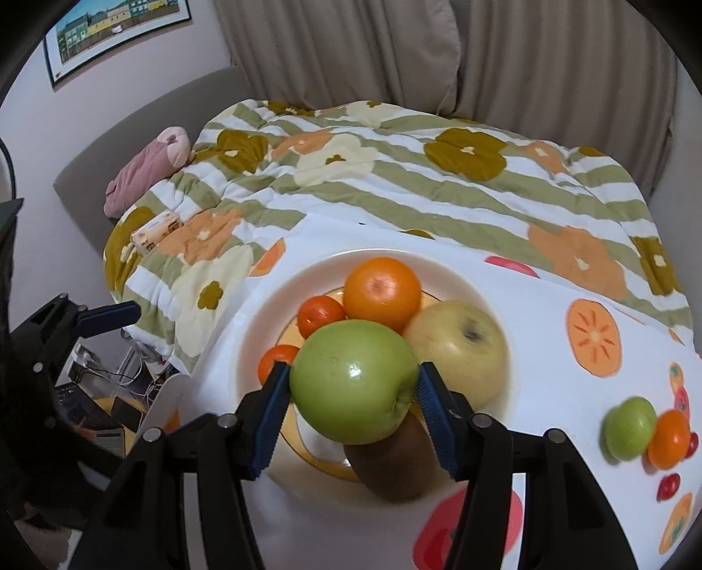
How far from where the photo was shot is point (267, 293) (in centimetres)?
20.9

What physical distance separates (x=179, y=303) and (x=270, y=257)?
39.3 cm

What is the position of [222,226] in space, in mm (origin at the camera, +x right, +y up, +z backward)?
(-347, 197, -648)

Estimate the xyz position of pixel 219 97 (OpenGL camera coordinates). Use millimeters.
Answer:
(-631, 973, -897)

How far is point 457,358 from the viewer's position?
13.0 centimetres

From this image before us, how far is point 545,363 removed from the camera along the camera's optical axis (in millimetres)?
176

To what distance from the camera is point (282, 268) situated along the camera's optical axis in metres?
0.270

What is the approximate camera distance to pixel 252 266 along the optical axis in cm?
55.8

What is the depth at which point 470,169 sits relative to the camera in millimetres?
629

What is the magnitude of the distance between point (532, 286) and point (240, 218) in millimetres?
676

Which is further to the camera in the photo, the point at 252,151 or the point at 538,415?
the point at 252,151

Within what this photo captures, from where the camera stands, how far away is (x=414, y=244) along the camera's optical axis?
275mm

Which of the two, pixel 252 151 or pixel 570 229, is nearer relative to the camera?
pixel 570 229

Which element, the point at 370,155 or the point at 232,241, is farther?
the point at 370,155

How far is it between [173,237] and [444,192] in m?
0.716

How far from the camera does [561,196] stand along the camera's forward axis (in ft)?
1.630

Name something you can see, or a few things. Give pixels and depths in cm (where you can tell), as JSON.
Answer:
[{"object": "small orange fruit", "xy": [667, 439]}, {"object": "green apple", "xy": [353, 386], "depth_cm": 9.1}, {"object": "white plate", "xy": [263, 325], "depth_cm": 20.5}, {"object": "brown kiwi", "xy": [395, 465], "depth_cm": 12.1}, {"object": "fruit-print tablecloth", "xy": [549, 307], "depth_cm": 20.4}, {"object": "yellow apple", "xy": [461, 347], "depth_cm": 13.1}]

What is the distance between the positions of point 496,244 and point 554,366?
14.50 inches
